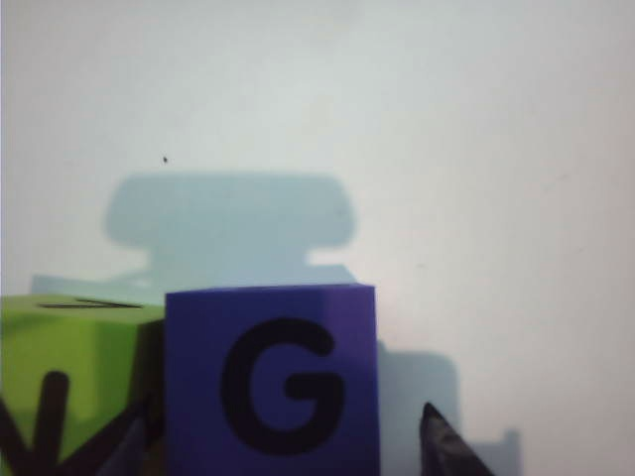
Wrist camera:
the lime green block at pixel [106, 344] camera depth (mm) = 105
the blue block at pixel [272, 366] left-right offset (mm; count left as positive) = 2
TCP to the blue block at pixel [272, 366] along tool axis (mm) = 6
up/down move to align with the lime green block at pixel [106, 344] (tool frame) (mm; positive means up) = 7
